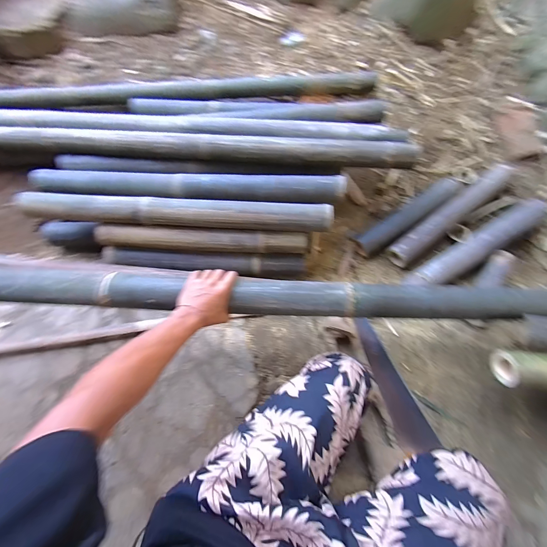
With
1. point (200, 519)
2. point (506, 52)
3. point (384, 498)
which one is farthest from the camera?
point (506, 52)

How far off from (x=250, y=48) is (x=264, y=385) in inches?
53.18

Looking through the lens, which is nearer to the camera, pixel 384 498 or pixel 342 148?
pixel 384 498

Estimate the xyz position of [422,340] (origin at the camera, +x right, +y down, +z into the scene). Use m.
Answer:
(0.406, 0.181, 0.752)

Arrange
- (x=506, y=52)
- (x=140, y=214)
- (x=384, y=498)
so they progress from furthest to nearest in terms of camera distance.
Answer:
(x=506, y=52)
(x=140, y=214)
(x=384, y=498)

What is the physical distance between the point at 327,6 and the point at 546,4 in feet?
2.753

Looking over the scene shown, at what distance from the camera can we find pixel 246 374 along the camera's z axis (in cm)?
74.9

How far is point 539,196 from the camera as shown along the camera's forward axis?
91.0cm

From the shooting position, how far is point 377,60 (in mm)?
1112

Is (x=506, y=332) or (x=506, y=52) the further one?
(x=506, y=52)

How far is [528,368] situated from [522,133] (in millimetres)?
825

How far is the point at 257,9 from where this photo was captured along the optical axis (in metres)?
1.220

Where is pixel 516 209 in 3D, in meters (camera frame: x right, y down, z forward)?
(0.726, -0.191, 0.818)

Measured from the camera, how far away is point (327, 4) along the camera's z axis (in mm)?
1185

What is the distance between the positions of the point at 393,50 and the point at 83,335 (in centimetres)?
149.3

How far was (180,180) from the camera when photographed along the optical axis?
80.4 cm

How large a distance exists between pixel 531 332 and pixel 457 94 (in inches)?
36.70

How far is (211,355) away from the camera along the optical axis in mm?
772

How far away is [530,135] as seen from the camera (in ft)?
2.909

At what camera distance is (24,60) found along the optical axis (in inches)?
50.20

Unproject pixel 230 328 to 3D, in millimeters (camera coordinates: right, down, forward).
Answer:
(-125, 157, 800)

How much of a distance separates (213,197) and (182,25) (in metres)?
0.964

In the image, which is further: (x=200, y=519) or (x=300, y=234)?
(x=300, y=234)
